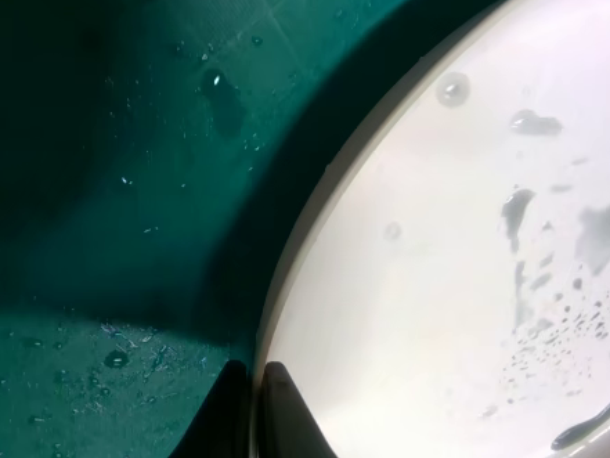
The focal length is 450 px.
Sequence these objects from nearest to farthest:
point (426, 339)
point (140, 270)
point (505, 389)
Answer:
point (140, 270) → point (426, 339) → point (505, 389)

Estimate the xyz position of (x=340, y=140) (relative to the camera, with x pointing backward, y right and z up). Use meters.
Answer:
(-0.092, 0.007, 0.018)

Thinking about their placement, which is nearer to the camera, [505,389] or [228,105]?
[228,105]

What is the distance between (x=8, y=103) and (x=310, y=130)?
0.175 feet

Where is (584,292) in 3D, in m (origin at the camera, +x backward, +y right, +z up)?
(-0.139, 0.080, -0.018)

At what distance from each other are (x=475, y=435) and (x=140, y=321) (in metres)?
0.114

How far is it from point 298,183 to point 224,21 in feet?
0.111

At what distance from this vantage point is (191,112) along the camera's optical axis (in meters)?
0.079

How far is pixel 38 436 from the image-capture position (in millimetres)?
95

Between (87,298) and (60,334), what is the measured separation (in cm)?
1.0

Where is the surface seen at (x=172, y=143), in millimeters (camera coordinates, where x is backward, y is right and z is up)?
(-80, -24, 16)

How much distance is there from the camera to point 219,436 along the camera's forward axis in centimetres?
6.2

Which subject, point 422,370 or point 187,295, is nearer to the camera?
point 187,295

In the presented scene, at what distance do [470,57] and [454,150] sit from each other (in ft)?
0.062

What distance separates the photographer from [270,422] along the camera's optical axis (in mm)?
68

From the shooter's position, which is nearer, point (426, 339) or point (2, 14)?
point (2, 14)

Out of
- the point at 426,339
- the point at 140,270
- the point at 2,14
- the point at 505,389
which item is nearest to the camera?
the point at 2,14

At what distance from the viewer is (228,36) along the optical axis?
76mm

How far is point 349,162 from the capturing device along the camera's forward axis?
92mm

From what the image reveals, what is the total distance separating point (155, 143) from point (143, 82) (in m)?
0.011

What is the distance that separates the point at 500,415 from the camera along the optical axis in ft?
0.489

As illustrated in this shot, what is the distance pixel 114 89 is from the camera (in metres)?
0.073

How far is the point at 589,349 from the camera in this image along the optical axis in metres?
0.152
